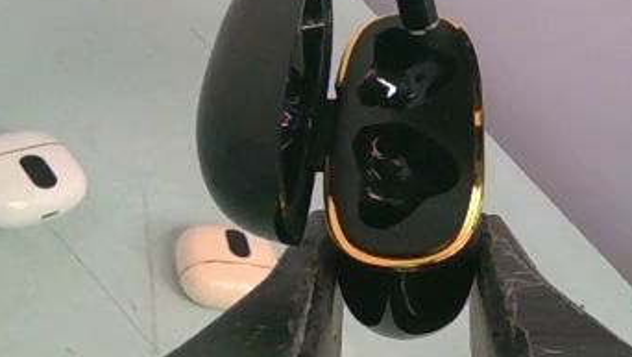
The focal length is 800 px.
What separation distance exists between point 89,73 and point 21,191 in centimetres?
13.0

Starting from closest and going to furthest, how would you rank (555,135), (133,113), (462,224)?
(462,224) → (133,113) → (555,135)

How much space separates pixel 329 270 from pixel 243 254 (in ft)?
0.958

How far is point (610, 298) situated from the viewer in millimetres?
641

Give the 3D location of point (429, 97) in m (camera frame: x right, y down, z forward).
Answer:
(0.018, -0.013, 0.122)

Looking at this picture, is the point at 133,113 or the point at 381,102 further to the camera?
the point at 133,113

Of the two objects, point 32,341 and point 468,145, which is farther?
point 32,341

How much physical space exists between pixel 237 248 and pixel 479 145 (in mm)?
300

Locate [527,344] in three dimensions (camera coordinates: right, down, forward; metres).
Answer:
(0.023, 0.018, 0.086)

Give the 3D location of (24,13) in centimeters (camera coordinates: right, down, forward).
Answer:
(-16.6, -9.6, 48.1)

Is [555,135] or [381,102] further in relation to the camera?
[555,135]

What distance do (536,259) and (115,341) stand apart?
1.173 ft

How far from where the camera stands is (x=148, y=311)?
38.7 cm

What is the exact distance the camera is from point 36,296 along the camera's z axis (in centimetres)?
36.0

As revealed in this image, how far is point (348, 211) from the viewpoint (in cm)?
11.4

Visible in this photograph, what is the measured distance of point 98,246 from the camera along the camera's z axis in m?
0.397

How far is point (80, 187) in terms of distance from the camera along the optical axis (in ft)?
1.271

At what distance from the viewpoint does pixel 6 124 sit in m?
0.418

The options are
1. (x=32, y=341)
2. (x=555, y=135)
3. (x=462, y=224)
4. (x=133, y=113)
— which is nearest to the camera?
(x=462, y=224)

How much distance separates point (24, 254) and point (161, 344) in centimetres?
7.2

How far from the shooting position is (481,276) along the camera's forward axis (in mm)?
115

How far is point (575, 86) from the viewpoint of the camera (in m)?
0.707

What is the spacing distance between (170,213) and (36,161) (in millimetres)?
80
